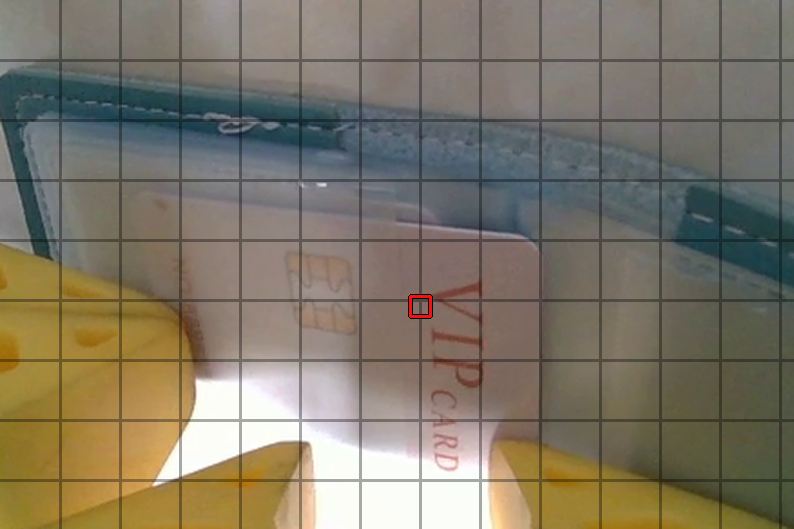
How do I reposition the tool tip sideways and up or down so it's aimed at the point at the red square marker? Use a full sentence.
Lining the jaws up with the point at the red square marker requires a translation of 0.1in right and 0.9in up.
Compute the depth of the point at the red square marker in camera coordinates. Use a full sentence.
The z-distance from the camera to the point at the red square marker is 3.4in.
